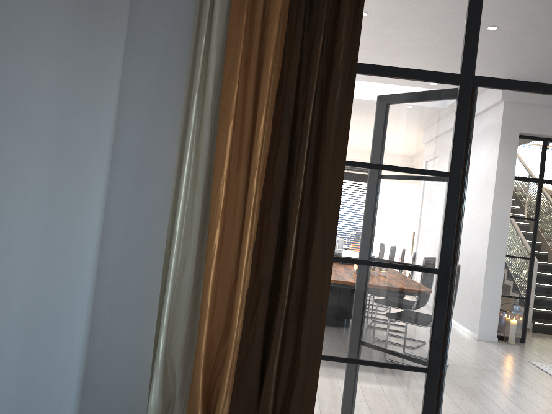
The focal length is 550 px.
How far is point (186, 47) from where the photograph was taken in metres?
2.74

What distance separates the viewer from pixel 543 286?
353 inches

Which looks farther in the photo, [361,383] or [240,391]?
[361,383]

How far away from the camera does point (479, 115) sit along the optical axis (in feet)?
26.2

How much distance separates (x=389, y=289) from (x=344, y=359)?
44 centimetres

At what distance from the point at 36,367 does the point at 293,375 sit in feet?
3.57

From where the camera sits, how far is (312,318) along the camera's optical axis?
98.1 inches

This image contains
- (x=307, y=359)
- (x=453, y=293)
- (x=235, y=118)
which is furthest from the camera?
(x=453, y=293)

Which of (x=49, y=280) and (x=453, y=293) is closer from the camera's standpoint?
(x=49, y=280)

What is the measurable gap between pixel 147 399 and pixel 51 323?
28.0 inches

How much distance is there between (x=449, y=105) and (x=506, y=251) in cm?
490

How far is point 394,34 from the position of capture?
2921 mm

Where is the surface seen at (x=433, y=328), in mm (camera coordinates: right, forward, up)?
(827, 2879, -636)

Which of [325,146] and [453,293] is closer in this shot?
[325,146]

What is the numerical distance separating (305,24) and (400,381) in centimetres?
189

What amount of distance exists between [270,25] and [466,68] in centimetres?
108

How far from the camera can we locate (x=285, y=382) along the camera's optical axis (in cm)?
256

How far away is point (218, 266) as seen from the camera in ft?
8.58

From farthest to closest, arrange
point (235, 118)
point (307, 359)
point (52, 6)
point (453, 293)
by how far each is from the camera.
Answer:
point (453, 293), point (235, 118), point (307, 359), point (52, 6)

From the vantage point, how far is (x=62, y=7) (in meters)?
2.03

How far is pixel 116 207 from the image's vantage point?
2735 mm

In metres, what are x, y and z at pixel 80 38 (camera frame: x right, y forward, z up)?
(-0.79, 2.22, 0.68)

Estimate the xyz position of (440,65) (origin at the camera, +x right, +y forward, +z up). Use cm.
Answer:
(87, 291, 75)
